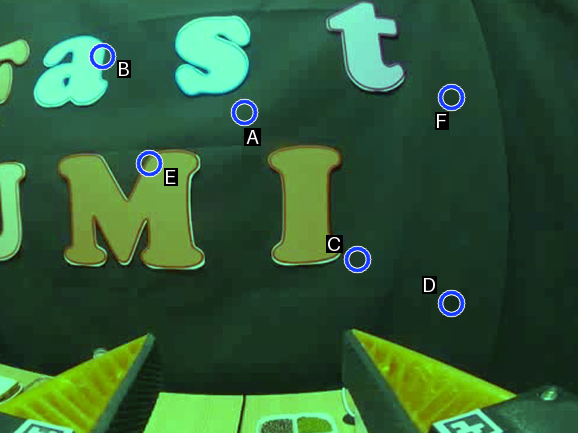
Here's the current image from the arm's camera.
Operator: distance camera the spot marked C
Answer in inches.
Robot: 33.7 in
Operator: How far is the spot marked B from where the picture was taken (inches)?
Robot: 30.9 in
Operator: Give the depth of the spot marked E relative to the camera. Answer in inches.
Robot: 31.6 in
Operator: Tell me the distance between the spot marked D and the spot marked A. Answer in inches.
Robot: 28.8 in
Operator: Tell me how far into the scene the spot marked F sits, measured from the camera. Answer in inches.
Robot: 33.8 in
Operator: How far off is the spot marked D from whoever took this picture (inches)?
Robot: 34.5 in
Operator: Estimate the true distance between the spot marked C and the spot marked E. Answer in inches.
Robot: 20.9 in
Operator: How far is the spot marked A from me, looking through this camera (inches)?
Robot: 32.3 in
